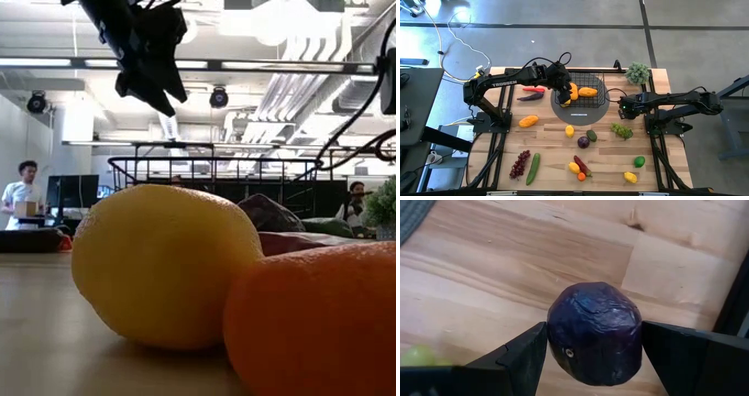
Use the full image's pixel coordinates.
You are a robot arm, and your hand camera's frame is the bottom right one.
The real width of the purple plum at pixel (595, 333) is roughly 5 centimetres.
